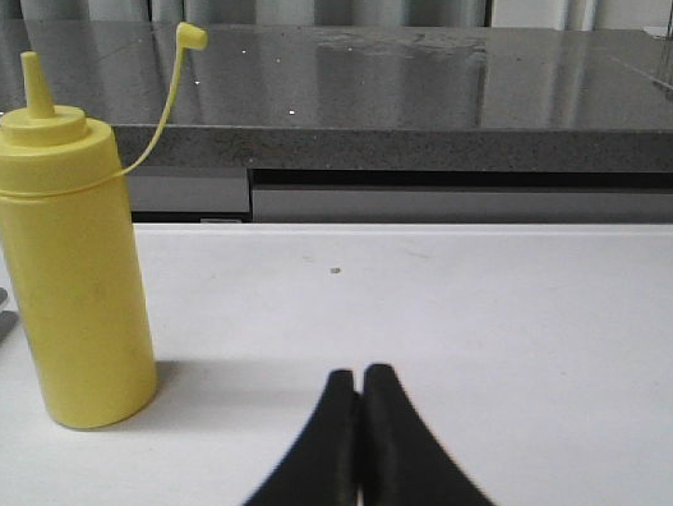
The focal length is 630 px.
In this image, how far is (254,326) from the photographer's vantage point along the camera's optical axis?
45.9 centimetres

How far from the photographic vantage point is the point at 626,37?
3.366 ft

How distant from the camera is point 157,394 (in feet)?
1.293

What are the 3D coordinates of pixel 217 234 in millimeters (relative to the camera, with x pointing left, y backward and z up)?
(110, -589, 17)

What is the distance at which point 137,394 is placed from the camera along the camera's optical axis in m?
0.368

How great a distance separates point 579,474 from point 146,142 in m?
0.440

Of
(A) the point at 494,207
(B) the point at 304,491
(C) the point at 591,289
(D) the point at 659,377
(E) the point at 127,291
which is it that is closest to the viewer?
(B) the point at 304,491

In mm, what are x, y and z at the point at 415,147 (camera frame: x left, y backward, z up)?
(-72, -567, 96)

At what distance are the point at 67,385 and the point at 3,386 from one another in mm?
76

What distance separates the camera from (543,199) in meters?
0.604

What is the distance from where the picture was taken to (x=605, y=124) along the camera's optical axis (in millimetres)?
578

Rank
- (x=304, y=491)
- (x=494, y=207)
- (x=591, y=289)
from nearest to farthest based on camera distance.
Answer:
(x=304, y=491) < (x=591, y=289) < (x=494, y=207)

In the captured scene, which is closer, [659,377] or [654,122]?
[659,377]

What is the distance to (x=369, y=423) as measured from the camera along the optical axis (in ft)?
0.300

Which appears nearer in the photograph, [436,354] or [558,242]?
[436,354]

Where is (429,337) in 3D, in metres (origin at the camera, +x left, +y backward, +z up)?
(-0.066, -0.446, -0.060)

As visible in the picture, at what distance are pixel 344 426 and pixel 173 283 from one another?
1.458ft

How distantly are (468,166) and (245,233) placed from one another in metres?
0.215

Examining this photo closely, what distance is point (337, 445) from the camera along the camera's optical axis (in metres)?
0.085

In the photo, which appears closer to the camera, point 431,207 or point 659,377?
point 659,377

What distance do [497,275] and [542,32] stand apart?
2.360 feet

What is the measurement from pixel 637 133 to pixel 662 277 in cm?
13.4

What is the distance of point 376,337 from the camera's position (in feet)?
1.460
